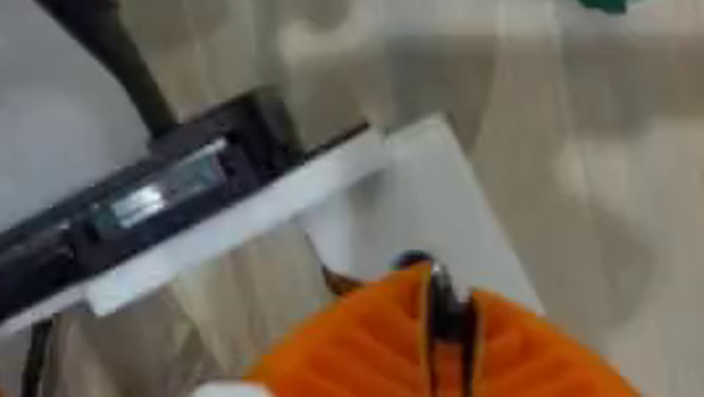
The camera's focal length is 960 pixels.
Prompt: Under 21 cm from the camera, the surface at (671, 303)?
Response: no

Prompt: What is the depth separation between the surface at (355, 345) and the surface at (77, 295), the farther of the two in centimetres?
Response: 4.1 cm

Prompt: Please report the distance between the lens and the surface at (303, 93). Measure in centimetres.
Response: 39.0 cm

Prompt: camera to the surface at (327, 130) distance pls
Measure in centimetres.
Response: 39.1 cm

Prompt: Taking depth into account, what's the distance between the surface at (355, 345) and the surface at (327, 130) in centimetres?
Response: 22.5 cm

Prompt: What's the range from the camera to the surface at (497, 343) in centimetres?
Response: 17.4 cm

